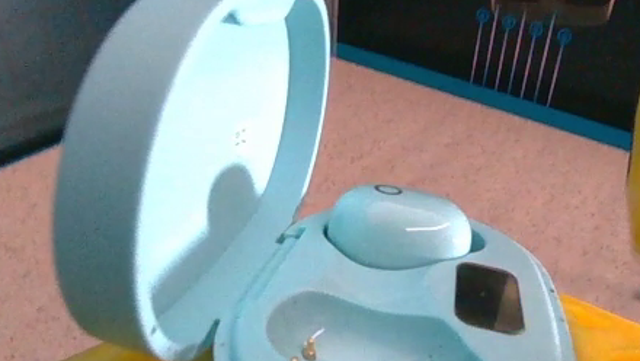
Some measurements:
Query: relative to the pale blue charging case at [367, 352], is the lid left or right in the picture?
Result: Left.
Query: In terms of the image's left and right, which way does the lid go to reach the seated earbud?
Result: Right.
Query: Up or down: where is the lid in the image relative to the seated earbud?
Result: Up.
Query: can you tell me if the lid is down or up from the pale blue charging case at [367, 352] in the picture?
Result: Up.
